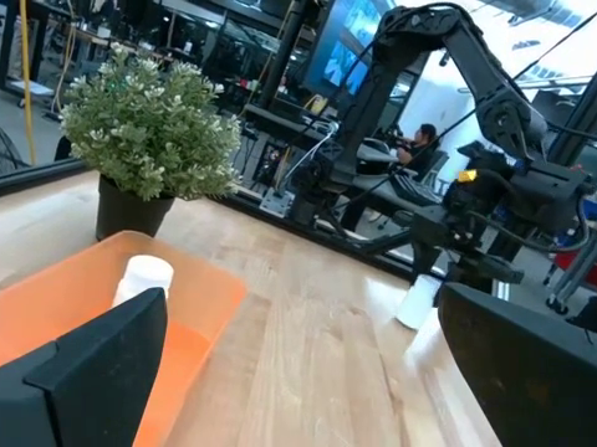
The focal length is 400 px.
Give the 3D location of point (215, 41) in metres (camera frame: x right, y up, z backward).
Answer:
(-0.844, 1.846, -4.030)

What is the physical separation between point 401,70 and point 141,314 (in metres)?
0.686

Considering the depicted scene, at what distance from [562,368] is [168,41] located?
445.8 cm

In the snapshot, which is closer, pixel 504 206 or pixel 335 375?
pixel 335 375

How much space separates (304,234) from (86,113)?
0.465m

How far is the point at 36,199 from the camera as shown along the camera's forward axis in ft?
1.590

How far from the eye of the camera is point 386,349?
0.502m

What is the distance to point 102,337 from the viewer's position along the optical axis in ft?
0.239

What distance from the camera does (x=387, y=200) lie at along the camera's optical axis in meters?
1.257

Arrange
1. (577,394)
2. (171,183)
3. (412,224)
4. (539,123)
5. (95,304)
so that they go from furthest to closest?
(412,224) → (539,123) → (171,183) → (95,304) → (577,394)

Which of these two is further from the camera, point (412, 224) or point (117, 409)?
point (412, 224)

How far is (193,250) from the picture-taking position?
1.745 feet

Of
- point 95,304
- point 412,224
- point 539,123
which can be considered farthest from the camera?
point 412,224

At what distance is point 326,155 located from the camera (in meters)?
0.722

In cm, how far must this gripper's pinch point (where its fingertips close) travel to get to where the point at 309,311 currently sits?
41.1

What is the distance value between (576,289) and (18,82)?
17.757ft

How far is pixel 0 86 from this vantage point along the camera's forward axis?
3.459 m

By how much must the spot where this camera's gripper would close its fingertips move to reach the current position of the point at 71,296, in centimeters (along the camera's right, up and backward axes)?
(-18.2, -3.8, -19.6)

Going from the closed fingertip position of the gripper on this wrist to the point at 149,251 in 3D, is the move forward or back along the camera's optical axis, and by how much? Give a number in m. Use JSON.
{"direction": "forward", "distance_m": 0.262}

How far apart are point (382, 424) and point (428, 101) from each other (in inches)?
161.32

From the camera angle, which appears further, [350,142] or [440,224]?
[350,142]

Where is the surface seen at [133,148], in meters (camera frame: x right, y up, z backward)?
(-0.156, 0.071, -0.369)

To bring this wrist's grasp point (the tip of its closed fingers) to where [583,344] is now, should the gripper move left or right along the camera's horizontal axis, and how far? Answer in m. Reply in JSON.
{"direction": "right", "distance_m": 0.049}

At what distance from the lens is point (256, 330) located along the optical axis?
42.3cm

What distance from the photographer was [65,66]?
11.970 feet

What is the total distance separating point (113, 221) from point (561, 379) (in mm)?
436

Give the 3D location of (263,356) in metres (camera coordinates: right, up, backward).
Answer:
(-0.035, -0.130, -0.388)
